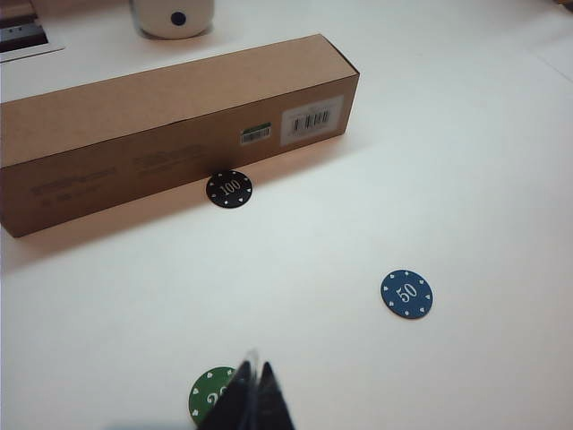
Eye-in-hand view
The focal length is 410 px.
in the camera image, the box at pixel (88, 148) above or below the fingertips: above
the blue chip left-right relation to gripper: right
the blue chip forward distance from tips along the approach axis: 17.6 cm
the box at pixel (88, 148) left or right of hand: left
